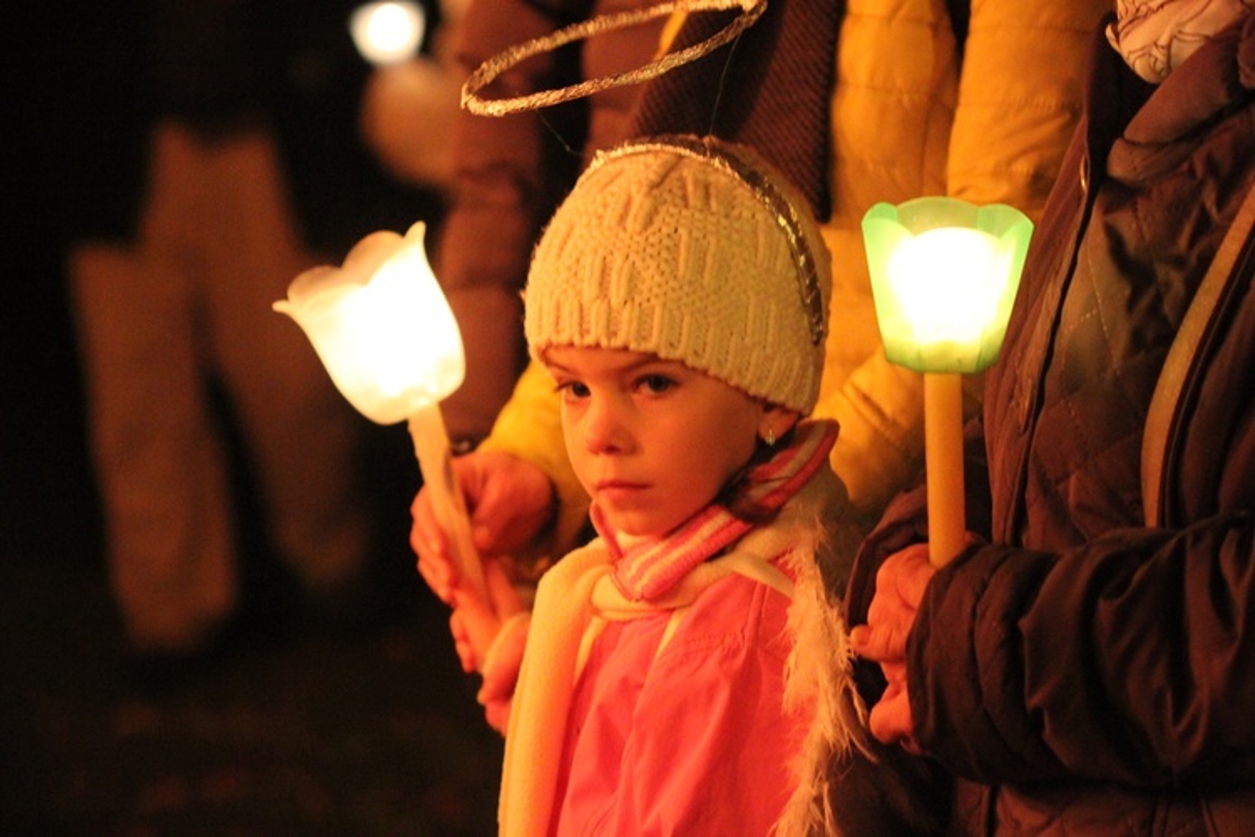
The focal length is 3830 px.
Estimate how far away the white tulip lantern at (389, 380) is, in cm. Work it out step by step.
Edges: (276, 300), (487, 597)
Real size ≈ 21.5 cm
Apparent size = √((487 − 276)² + (597 − 300)²) = 364 px
Distance from the camera = focal length × real size ÷ apparent size = 3830 × 21.5 ÷ 364 = 226.2 cm
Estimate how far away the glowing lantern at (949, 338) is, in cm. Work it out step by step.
Edges: (1011, 206), (932, 562)
Real size ≈ 19.4 cm
Apparent size = √((1011 − 932)² + (562 − 206)²) = 365 px
Distance from the camera = focal length × real size ÷ apparent size = 3830 × 19.4 ÷ 365 = 203.6 cm
